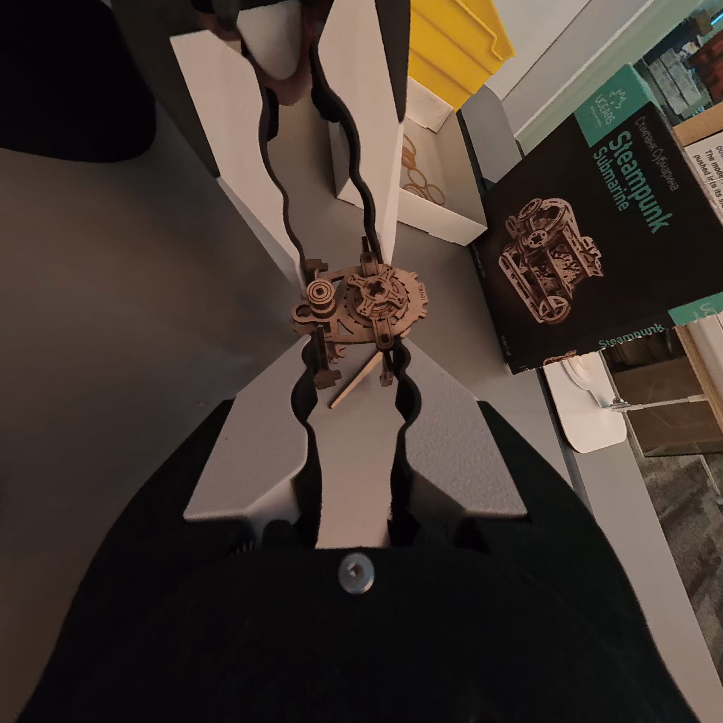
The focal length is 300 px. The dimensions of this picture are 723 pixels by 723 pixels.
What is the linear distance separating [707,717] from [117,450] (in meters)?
0.596

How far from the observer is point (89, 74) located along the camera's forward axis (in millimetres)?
172

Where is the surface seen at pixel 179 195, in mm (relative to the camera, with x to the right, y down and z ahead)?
(-117, -107, 195)

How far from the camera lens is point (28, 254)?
0.146 m

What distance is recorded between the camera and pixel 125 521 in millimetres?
62

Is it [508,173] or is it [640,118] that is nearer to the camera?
[640,118]

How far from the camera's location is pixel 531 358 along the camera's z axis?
0.986 ft

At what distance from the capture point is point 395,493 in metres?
0.204

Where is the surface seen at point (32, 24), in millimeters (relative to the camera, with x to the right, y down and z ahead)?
(-177, -181, 163)

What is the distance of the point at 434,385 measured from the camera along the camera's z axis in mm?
99

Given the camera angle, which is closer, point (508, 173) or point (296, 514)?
point (296, 514)

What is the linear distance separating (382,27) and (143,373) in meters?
0.181

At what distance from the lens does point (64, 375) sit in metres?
0.139

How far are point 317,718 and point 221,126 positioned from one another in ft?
0.526

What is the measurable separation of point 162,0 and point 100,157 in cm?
11.5

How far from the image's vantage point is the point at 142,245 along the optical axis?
6.85 inches

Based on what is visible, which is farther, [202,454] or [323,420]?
[323,420]
